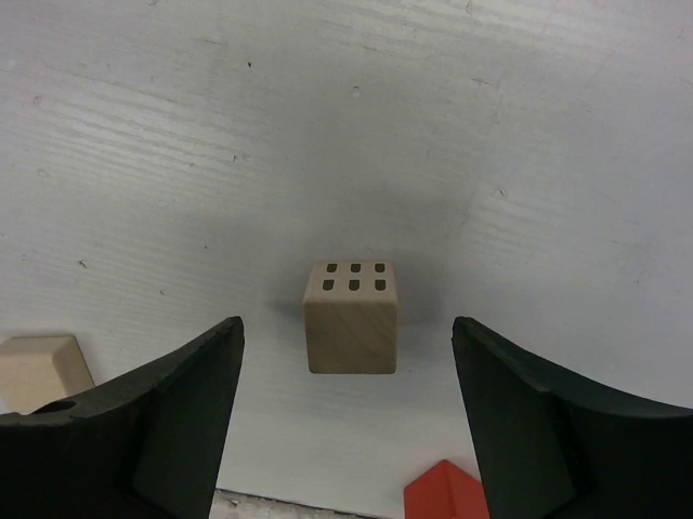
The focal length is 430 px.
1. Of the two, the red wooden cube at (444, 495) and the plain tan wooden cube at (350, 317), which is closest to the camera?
the plain tan wooden cube
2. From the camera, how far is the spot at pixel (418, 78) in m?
0.126 metres
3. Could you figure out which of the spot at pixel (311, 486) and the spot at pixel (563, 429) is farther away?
the spot at pixel (311, 486)
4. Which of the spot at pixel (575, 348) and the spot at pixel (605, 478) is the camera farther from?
the spot at pixel (575, 348)
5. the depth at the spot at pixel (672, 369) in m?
0.164 metres
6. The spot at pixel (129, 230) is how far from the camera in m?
0.152 metres
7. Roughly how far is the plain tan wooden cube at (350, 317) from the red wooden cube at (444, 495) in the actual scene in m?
0.104 metres
